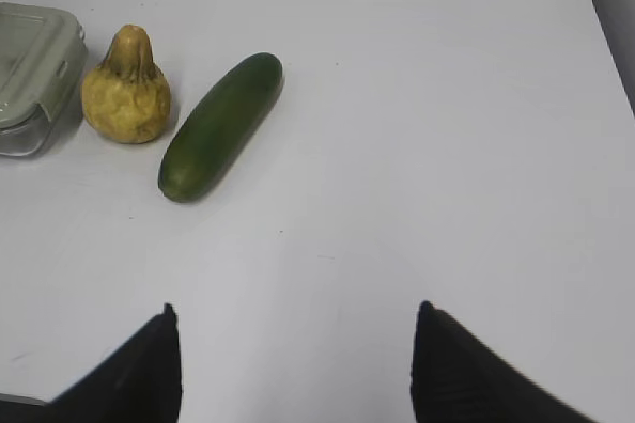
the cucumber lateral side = left
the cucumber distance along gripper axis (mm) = 310
